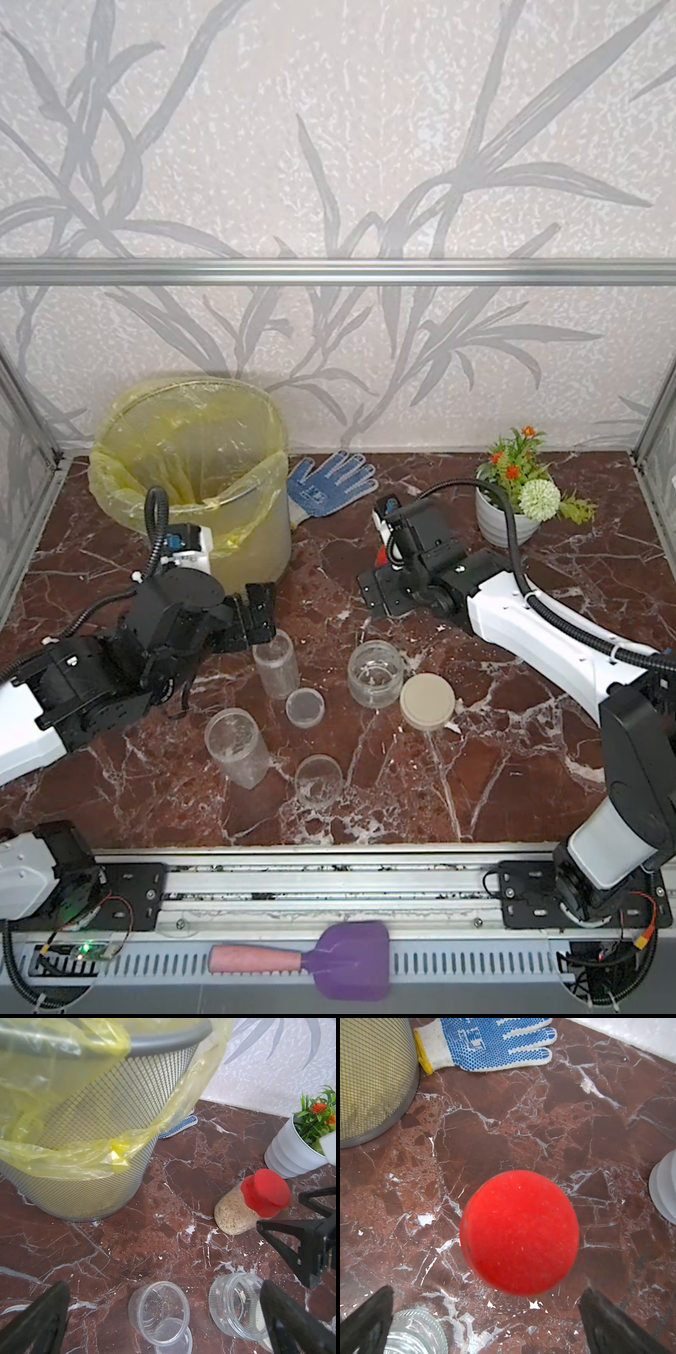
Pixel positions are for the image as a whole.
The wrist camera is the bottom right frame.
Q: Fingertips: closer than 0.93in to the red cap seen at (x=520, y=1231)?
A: No
